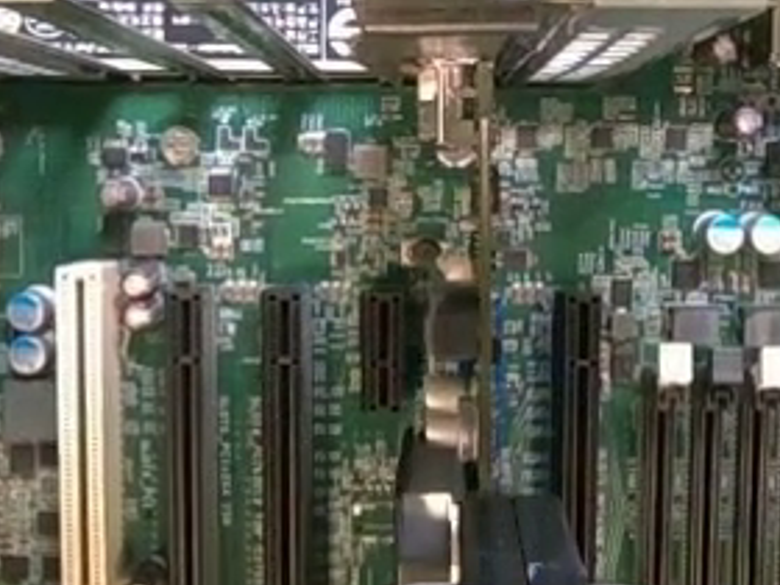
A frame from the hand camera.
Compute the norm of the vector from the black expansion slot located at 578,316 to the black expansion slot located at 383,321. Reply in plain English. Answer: Approximately 4.0cm.
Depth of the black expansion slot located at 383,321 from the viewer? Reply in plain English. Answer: Maybe 22.9cm.
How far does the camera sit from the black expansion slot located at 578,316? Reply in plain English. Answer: The camera is 22.7cm from the black expansion slot located at 578,316.
